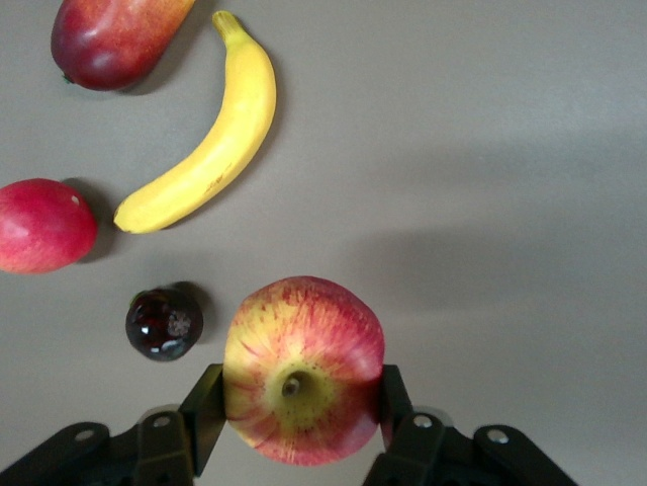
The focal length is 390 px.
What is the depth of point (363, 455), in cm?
38.4
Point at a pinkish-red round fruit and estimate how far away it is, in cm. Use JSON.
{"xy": [40, 225], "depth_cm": 28.8}
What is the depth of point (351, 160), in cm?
32.1
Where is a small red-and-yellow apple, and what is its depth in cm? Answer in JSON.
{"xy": [303, 334], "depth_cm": 14.1}
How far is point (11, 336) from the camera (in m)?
0.378
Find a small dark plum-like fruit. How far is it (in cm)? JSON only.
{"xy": [164, 323], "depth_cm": 31.0}
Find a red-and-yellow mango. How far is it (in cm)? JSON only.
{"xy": [116, 41], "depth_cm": 26.6}
